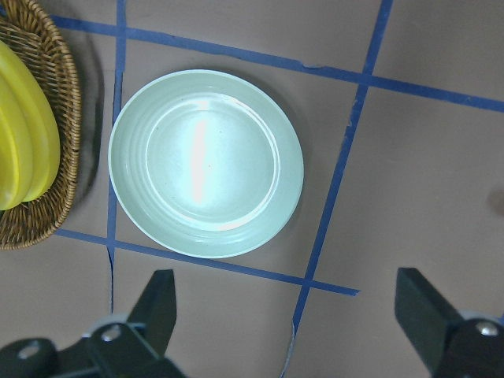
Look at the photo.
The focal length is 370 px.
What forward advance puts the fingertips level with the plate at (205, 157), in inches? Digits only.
9.3
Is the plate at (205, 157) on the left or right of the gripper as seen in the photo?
left
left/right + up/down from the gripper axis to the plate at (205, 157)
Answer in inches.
2.8 left, 0.9 up
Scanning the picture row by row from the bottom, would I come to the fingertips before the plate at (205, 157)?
yes
